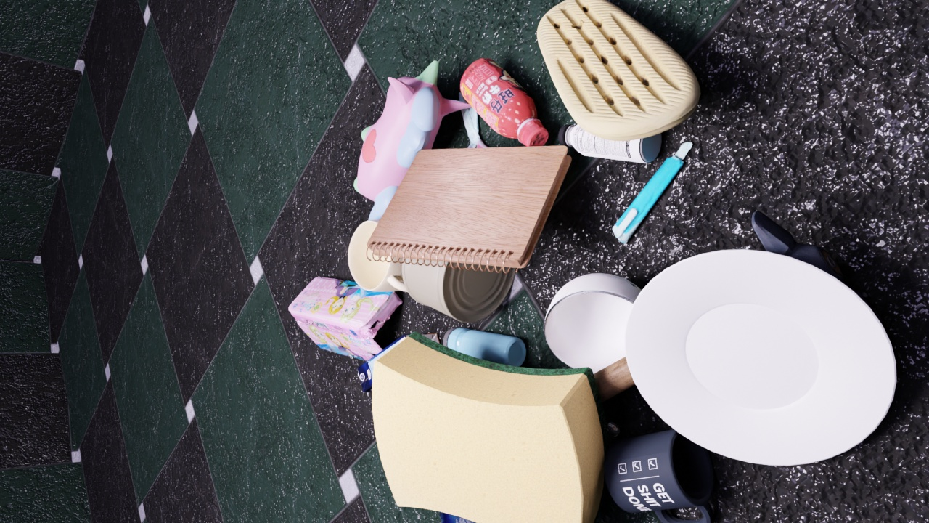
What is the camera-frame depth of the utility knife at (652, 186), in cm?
68.7
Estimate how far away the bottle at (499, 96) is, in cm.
80.8
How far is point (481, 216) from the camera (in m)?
0.756
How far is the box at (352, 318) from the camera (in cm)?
108.1
